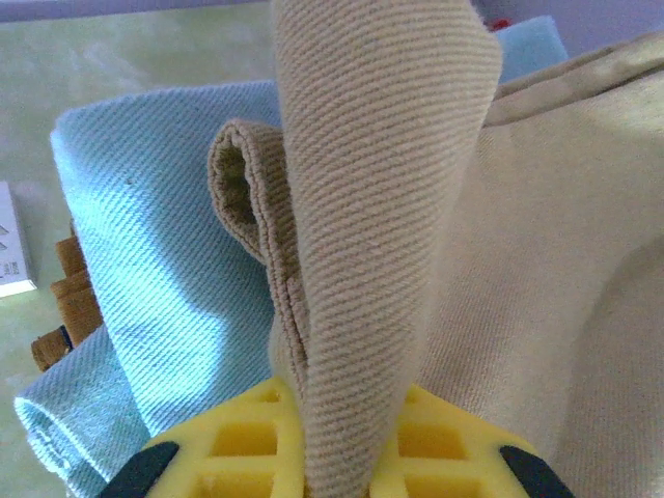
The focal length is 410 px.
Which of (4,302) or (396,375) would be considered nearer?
(396,375)

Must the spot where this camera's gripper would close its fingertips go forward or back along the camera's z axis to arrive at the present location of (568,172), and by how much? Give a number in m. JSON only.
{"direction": "forward", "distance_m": 0.086}

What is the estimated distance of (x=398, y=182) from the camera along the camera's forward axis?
5.5cm

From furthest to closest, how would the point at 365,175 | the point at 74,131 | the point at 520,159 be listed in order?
1. the point at 520,159
2. the point at 74,131
3. the point at 365,175

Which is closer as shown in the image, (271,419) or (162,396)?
(271,419)

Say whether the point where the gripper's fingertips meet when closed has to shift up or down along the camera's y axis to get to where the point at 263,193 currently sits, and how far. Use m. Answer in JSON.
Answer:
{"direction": "up", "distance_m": 0.039}

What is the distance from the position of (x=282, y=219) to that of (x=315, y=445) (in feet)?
0.120

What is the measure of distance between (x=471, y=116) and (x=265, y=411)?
60 millimetres

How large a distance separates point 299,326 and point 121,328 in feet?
0.152

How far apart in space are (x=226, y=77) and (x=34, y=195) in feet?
0.493

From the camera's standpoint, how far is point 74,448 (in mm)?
92

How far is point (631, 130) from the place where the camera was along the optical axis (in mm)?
189

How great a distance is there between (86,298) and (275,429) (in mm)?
81

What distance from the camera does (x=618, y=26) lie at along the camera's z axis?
40.7 centimetres

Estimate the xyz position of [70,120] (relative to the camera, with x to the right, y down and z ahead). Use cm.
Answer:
(-5.3, -2.6, 8.2)

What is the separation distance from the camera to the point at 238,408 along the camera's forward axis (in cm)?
7.4

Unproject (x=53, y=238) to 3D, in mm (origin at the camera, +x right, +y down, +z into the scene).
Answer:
(-148, -6, 214)

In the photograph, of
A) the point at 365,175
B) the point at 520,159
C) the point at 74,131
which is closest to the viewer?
the point at 365,175

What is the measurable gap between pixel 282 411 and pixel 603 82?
21.1 cm

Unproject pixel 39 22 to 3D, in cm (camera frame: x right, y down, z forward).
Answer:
(-18.4, -14.3, 25.5)

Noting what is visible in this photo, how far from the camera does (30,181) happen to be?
0.220 m

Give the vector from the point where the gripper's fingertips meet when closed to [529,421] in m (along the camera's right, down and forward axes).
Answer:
(0.063, 0.027, 0.037)

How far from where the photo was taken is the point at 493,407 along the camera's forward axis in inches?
4.90

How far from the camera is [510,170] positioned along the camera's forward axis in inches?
6.86

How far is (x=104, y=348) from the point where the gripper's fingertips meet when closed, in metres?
0.056

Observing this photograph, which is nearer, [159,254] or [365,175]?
[365,175]

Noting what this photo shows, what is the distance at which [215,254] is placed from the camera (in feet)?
0.290
